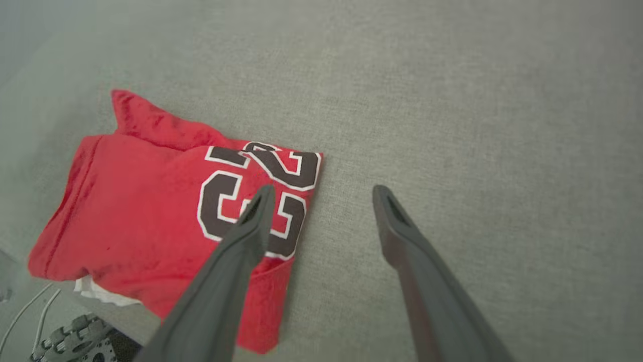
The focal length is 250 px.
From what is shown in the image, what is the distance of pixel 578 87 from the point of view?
196mm

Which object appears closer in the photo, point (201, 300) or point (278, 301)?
point (201, 300)

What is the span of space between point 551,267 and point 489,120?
113 mm

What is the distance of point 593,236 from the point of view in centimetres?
15.4

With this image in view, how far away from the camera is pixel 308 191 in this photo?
0.603 feet

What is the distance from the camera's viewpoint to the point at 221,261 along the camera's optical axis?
0.071m

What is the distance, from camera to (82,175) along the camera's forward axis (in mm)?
204

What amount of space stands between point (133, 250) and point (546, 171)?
302 mm

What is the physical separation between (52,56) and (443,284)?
0.611 metres

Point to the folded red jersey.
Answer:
(140, 200)

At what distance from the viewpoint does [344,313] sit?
17.0cm

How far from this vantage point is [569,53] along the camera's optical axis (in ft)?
0.697

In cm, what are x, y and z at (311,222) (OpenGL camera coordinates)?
(-0.7, -3.4, -19.2)

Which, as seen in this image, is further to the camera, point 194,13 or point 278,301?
point 194,13

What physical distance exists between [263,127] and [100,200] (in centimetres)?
14.5

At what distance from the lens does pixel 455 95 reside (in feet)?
0.686

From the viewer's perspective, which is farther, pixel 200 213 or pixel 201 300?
pixel 200 213

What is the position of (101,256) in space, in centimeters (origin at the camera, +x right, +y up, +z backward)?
(-15.9, -5.6, -17.3)
